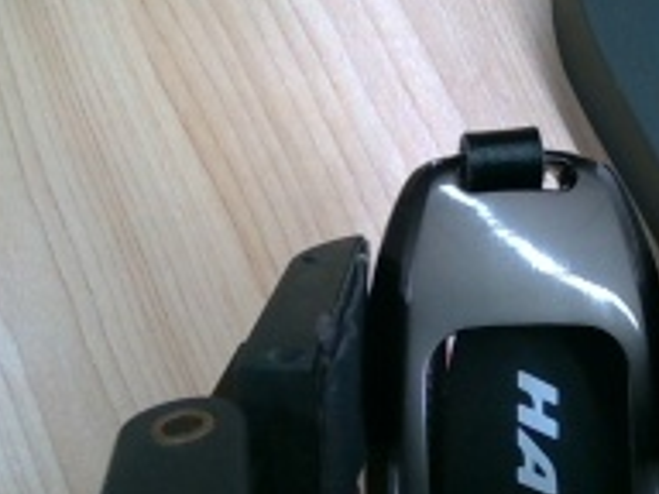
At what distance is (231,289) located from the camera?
216 mm

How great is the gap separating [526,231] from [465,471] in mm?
29

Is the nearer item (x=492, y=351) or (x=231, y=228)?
(x=492, y=351)

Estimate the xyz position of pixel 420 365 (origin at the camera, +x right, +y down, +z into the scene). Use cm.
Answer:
(1.1, 1.4, 8.5)

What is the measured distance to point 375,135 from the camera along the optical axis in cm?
22.2

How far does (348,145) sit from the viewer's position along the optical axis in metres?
0.222

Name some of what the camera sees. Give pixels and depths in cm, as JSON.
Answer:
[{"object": "glossy black car key fob", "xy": [519, 358], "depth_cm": 8.4}]

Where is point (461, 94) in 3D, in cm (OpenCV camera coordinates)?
(4.0, -4.6, 22.2)

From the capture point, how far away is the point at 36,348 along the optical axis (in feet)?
0.715

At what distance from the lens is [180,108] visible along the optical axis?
22.9 cm

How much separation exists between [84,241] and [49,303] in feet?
0.063

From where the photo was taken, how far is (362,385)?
8.9cm

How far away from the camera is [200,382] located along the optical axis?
0.212 metres

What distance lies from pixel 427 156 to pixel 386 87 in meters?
0.025

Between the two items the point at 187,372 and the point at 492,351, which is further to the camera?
the point at 187,372

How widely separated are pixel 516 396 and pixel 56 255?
0.170 m

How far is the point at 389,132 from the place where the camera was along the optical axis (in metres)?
0.222
